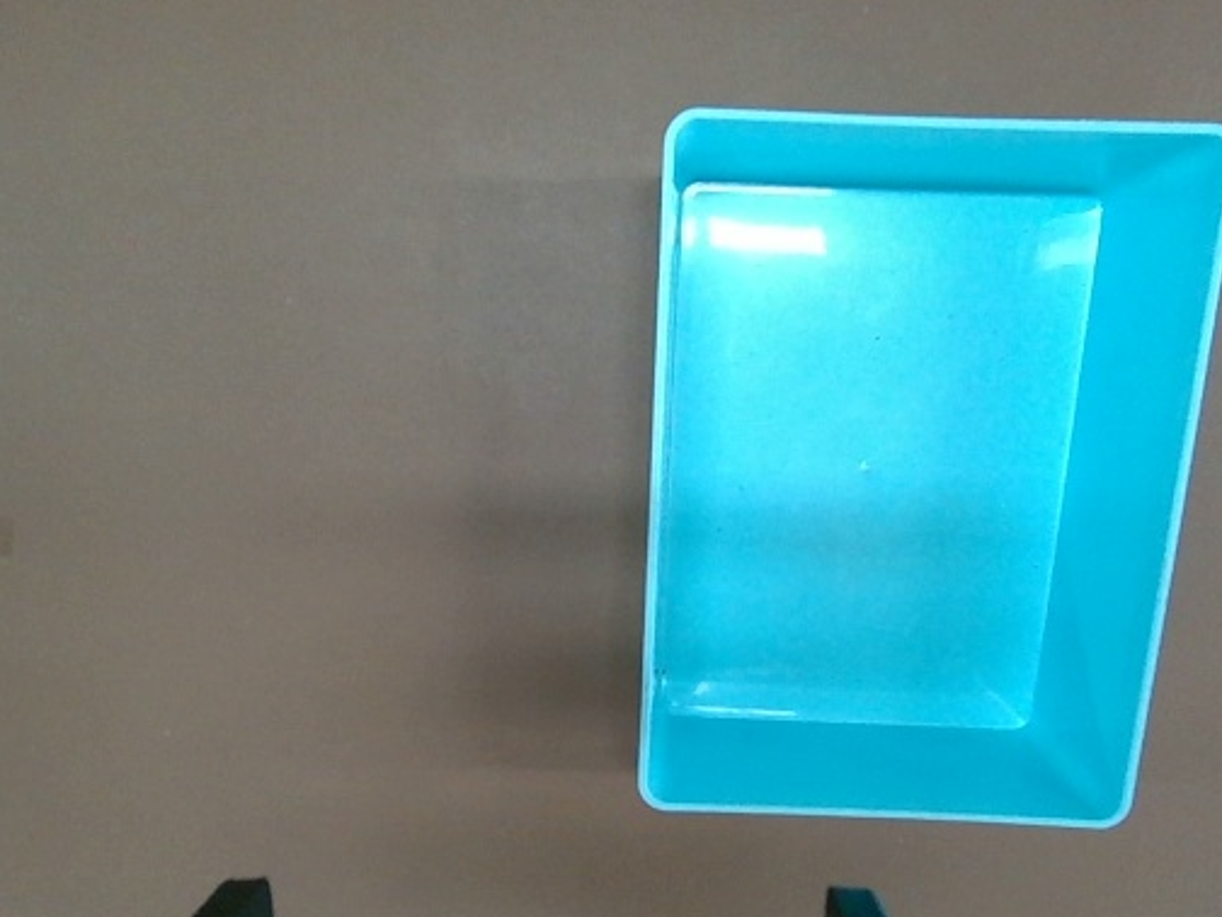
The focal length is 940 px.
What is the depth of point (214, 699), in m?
0.562
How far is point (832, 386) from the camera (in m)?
0.511
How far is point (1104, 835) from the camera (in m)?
0.562
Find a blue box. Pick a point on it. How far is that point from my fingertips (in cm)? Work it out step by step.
Where the fingertips would meet: at (557, 910), depth ≈ 16.4 cm
Blue box: at (934, 328), depth ≈ 50.3 cm
Ahead = object depth - fingertip depth = 50.3 - 16.4 = 33.9 cm
Right of the fingertips ≈ 18.0 cm
Down from the fingertips ≈ -18.9 cm
Total distance = √(ahead² + right² + down²) = √(33.9² + 18.0² + (-18.9)²) = 42.8 cm
